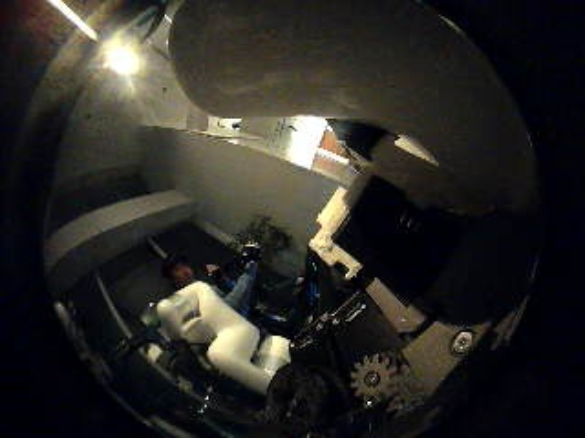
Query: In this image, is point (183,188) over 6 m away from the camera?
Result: No.
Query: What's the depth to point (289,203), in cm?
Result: Around 218.2 cm.
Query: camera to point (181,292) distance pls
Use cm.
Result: Around 30.3 cm.
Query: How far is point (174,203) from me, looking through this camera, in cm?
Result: Around 254.1 cm.
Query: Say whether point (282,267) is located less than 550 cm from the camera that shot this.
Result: Yes.
